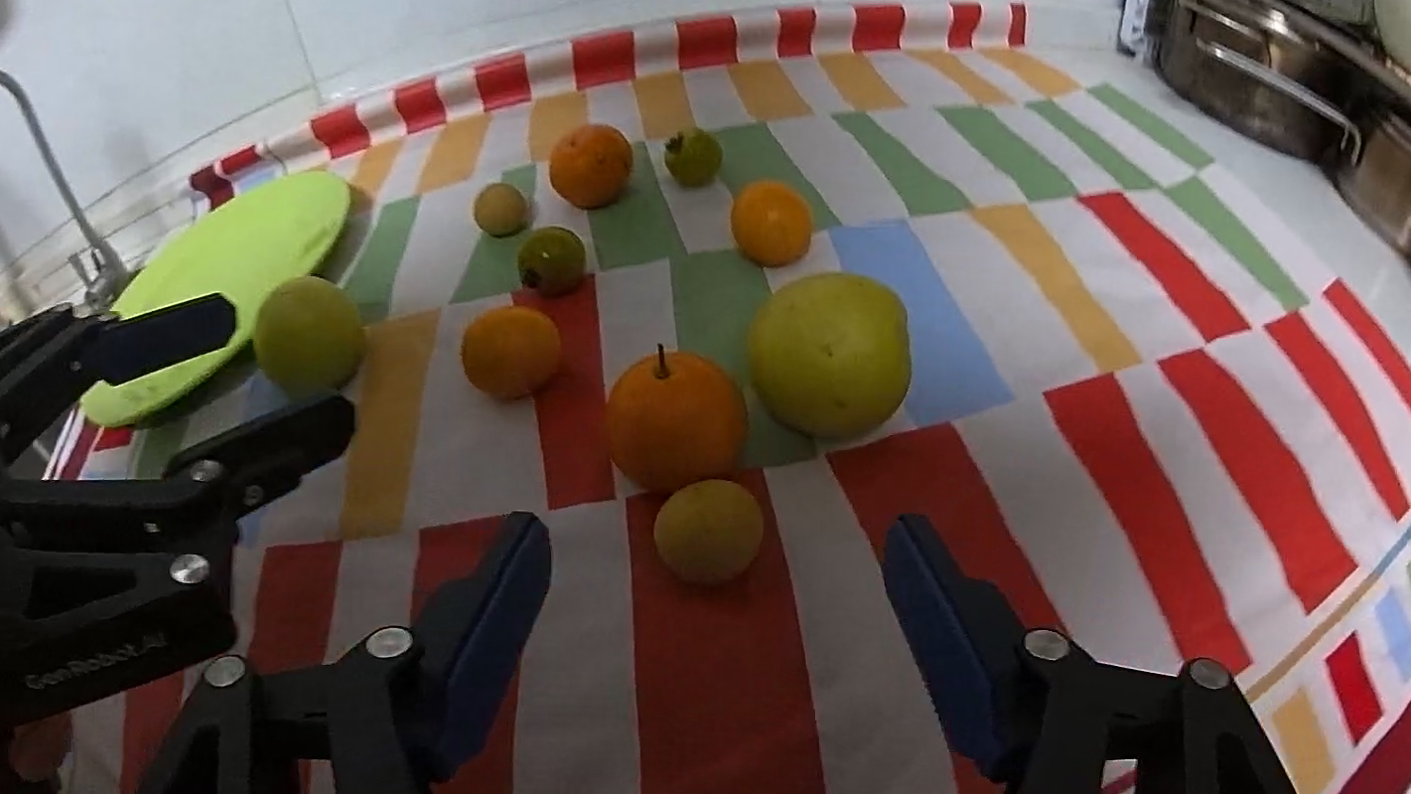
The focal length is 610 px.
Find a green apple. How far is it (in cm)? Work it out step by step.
Location: (826, 346)
Edge pixels: (823, 273), (836, 438)
Span in the image = sqrt((836 - 823)^2 + (438 - 273)^2) = 166 px
Physical span ≈ 4.7 cm
Distance = focal length * physical span / span in the image = 610 * 4.7 / 166 = 17.3 cm
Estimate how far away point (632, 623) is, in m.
0.151
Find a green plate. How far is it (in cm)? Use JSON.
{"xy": [280, 229], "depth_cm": 31.3}
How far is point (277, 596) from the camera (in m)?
0.155
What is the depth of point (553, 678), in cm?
14.0
